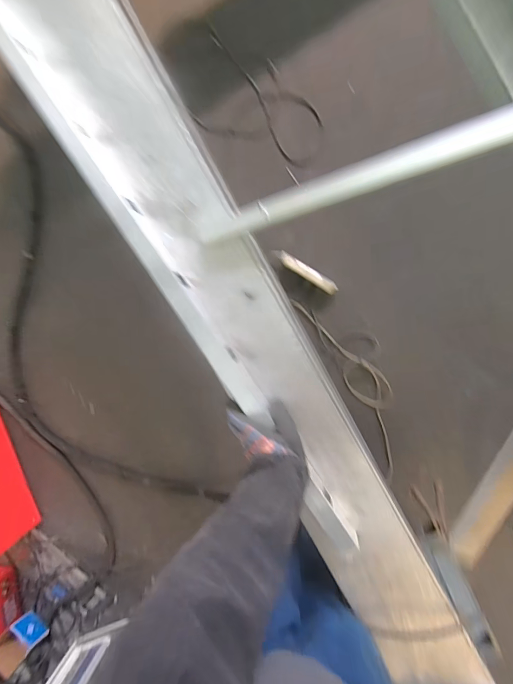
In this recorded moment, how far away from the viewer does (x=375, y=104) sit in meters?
0.99

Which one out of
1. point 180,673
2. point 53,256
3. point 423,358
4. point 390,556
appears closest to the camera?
point 180,673

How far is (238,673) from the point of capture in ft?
0.95

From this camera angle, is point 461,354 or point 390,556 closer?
point 390,556

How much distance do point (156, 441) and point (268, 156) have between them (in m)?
1.10

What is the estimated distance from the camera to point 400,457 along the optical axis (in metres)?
1.12

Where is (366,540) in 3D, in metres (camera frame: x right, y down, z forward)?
(0.179, 0.323, 0.555)

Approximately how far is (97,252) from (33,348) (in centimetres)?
46.1

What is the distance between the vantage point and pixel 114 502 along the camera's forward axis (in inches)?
55.82

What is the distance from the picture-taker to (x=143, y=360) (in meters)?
1.28

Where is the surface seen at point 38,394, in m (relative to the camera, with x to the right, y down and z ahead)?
(-0.851, 0.207, 1.334)

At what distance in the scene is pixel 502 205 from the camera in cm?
84.5

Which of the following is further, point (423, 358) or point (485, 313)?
point (423, 358)

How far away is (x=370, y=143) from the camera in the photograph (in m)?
1.01

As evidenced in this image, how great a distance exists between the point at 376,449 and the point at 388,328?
421 mm

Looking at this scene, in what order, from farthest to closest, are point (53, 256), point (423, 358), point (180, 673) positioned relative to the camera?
point (53, 256) > point (423, 358) > point (180, 673)

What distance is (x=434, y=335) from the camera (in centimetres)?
103.5

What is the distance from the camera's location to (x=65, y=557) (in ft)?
4.74

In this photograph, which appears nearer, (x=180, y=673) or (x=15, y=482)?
(x=180, y=673)

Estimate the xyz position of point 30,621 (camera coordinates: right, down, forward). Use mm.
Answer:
(-953, 1177, 1437)

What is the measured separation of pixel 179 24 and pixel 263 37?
0.24 m

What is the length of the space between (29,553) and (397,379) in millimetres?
1630

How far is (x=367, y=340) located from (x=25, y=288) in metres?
1.25
